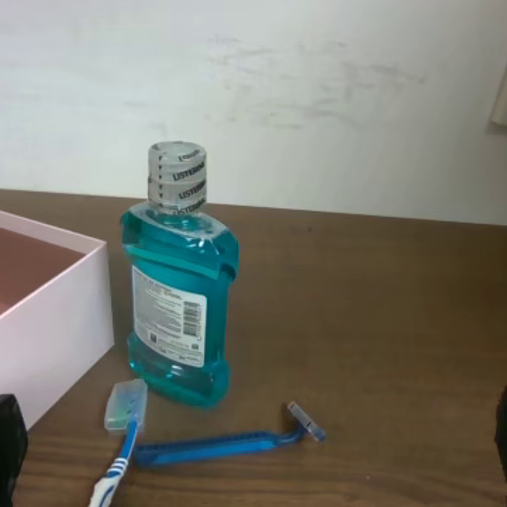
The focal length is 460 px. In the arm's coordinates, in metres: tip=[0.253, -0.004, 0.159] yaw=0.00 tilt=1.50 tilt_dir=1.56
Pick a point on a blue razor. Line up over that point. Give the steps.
Blue razor: pixel (152, 455)
Spot straight below the gripper: below the picture
Error right in the picture ~ -0.041 m
Error up in the picture ~ 0.112 m
Picture right, in the arm's axes = (cos(yaw), sin(yaw)) = (cos(0.00), sin(0.00)) = (1.000, 0.000)
Picture up, in the arm's axes = (-sin(yaw), cos(yaw)) = (0.000, 1.000)
Move = error right * picture right + error up * picture up = -0.041 * (1.000, 0.000) + 0.112 * (0.000, 1.000) = (-0.041, 0.112) m
Target = tip + move = (0.253, -0.004) + (-0.041, 0.112) = (0.212, 0.108) m
Length of the move = sqrt((-0.041)**2 + 0.112**2) = 0.119 m
Lined up already (within 0.02 m)? 0.119 >= 0.02, so no
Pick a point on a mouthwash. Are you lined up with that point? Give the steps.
Mouthwash: pixel (180, 247)
Spot straight below the gripper: below the picture
Error right in the picture ~ -0.032 m
Error up in the picture ~ 0.157 m
Picture right, in the arm's axes = (cos(yaw), sin(yaw)) = (cos(0.00), sin(0.00)) = (1.000, 0.000)
Picture up, in the arm's axes = (-sin(yaw), cos(yaw)) = (0.000, 1.000)
Move = error right * picture right + error up * picture up = -0.032 * (1.000, 0.000) + 0.157 * (0.000, 1.000) = (-0.032, 0.157) m
Target = tip + move = (0.253, -0.004) + (-0.032, 0.157) = (0.221, 0.153) m
Length of the move = sqrt((-0.032)**2 + 0.157**2) = 0.160 m
Lined up (within 0.02 m)? 0.160 >= 0.02, so no
